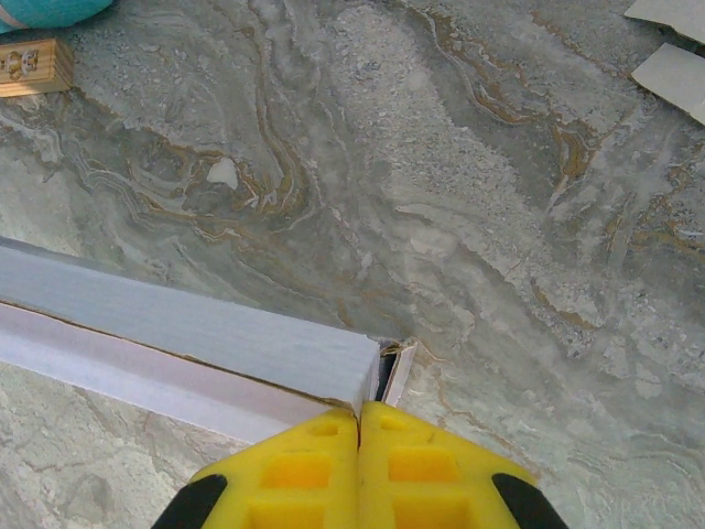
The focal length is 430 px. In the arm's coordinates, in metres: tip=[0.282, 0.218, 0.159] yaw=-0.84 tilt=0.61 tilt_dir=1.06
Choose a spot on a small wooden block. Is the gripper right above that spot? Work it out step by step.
Small wooden block: pixel (38, 66)
Spot straight below the gripper: (416, 363)
Gap right in the image ≈ -0.240 m
Gap up in the image ≈ 0.195 m
Image right, in the arm's axes = (cos(yaw), sin(yaw)) = (cos(-0.84), sin(-0.84)) = (0.667, -0.745)
Image up, in the arm's axes = (-sin(yaw), cos(yaw)) = (0.745, 0.667)
Move = gap right × image right + gap up × image up = -0.240 × (0.667, -0.745) + 0.195 × (0.745, 0.667) = (-0.015, 0.309) m
Target = tip + move = (0.282, 0.218) + (-0.015, 0.309) = (0.267, 0.527) m
Distance to move = √((-0.015)² + 0.309²) = 0.309 m
Lined up (within 0.02 m)? 0.309 ≥ 0.02, so no
